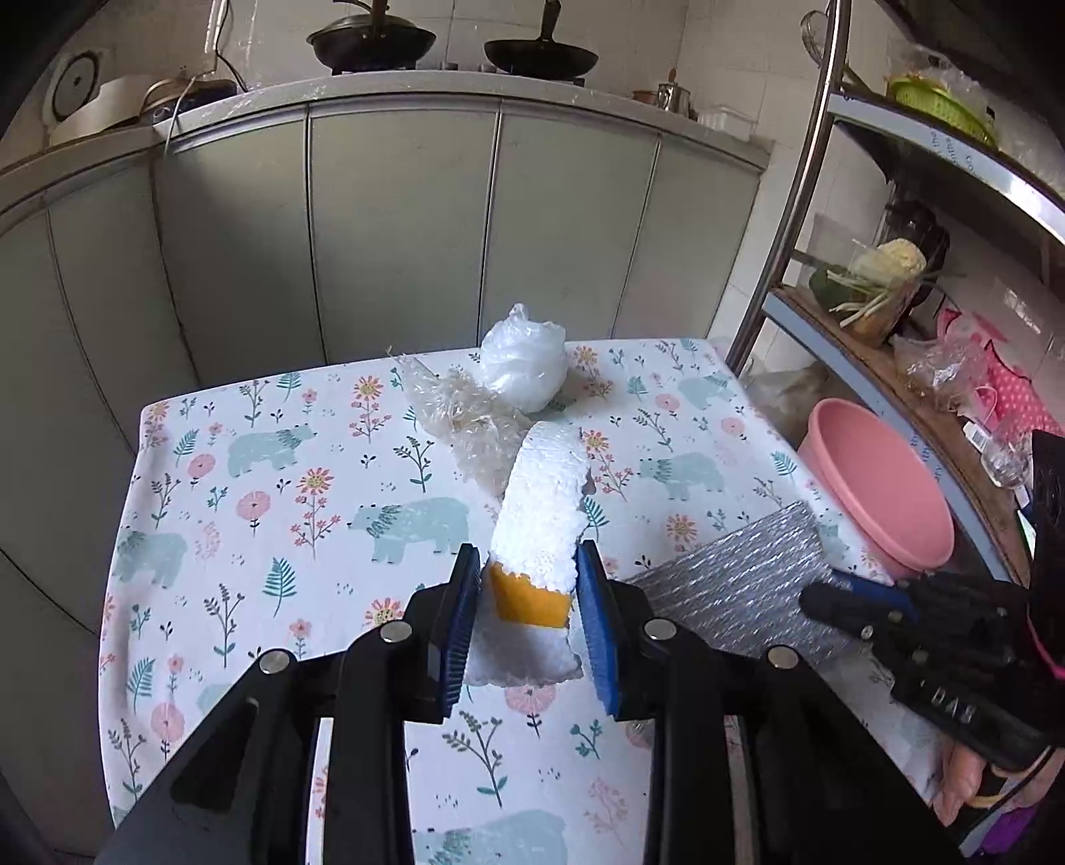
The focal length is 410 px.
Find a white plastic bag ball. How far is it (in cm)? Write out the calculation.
Pixel: (523, 370)
Edge pixels: (486, 333), (563, 384)
Size in the image = sqrt((563 - 486)^2 + (384 - 333)^2) = 92 px
Actual size ≈ 6.2 cm
Depth = focal length * actual size / size in the image = 410 * 6.2 / 92 = 27.6 cm
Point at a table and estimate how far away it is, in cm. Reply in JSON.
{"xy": [267, 533], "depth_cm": 18.9}
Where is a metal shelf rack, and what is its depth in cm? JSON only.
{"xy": [786, 233], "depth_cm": 50.4}
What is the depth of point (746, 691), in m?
0.06
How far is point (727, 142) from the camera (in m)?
0.75
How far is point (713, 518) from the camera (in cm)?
24.5
